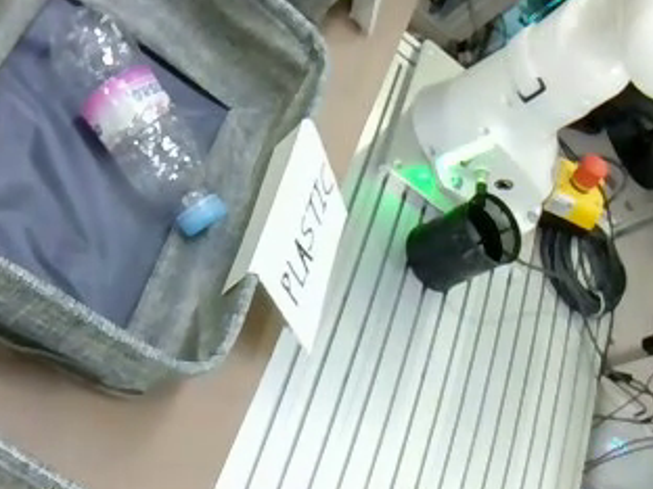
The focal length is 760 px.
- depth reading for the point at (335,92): 66.3 centimeters
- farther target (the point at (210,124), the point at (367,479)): the point at (367,479)
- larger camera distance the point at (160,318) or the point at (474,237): the point at (474,237)
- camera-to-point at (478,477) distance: 80.3 centimeters
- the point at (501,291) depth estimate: 92.7 centimeters
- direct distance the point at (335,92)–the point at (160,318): 28.4 centimeters
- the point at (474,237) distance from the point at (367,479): 27.0 centimeters
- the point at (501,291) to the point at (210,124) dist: 49.5 centimeters
